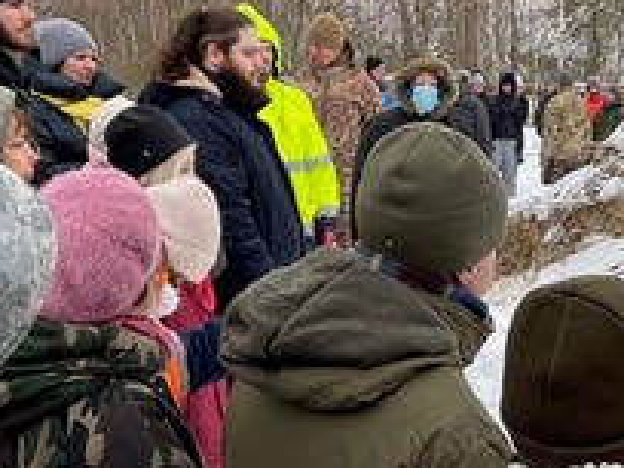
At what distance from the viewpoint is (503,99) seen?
47.5 ft

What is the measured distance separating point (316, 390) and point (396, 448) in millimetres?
164

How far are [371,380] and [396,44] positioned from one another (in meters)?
29.8

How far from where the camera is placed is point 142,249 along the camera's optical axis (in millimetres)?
2014

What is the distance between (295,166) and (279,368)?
11.7 ft

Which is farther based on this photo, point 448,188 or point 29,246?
point 448,188

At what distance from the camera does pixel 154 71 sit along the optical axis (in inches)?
177

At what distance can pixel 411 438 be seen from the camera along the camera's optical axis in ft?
6.08

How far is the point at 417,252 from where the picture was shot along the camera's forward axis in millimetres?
2169

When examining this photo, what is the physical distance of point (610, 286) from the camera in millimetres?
1510

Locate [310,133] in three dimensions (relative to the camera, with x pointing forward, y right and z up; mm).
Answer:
(5597, 5, 487)

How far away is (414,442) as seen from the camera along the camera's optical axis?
1850 millimetres

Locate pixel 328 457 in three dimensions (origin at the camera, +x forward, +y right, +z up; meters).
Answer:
(1.91, 0.03, -0.37)

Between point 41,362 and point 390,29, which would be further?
point 390,29

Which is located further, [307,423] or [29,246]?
[307,423]

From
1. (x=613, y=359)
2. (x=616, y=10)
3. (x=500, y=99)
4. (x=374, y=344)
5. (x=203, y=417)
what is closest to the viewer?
(x=613, y=359)

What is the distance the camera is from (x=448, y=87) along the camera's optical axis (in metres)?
9.24

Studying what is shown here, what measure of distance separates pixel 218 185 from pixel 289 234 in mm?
393

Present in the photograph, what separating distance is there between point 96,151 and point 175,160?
1.27ft

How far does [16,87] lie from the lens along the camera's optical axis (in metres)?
4.55

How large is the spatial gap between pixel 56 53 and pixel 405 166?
145 inches

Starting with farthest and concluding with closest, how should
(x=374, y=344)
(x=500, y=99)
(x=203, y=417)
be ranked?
1. (x=500, y=99)
2. (x=203, y=417)
3. (x=374, y=344)

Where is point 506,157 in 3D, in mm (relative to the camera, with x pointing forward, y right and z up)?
(14124, 2432, 962)
